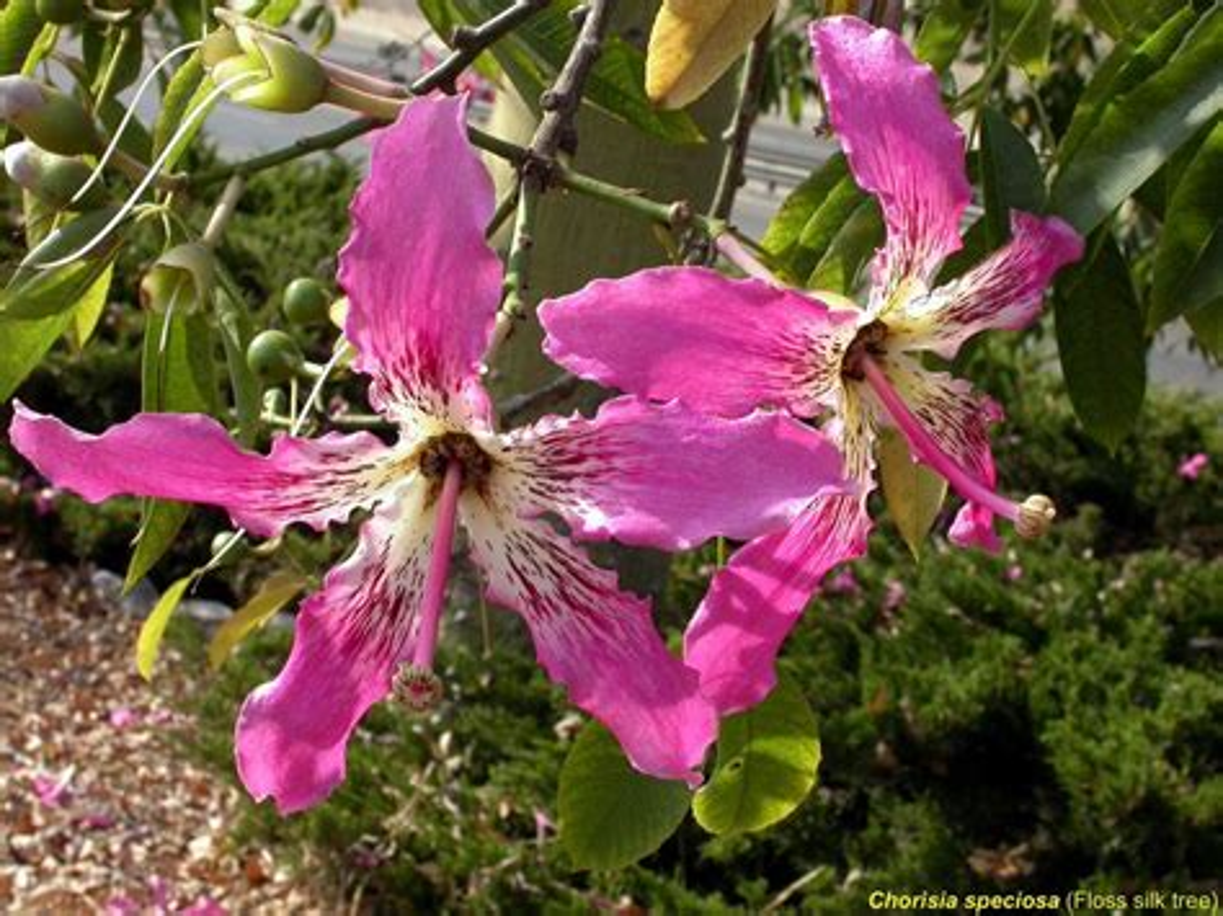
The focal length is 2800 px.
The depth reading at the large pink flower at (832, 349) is 0.517 meters.
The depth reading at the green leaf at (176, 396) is 0.549 meters.
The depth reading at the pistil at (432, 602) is 0.491 meters.
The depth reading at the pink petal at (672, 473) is 0.473 meters.
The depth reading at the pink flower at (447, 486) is 0.509 meters.
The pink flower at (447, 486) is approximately 0.133 meters in width.
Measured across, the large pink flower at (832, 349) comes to 0.116 meters.
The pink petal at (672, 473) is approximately 0.025 meters in width.
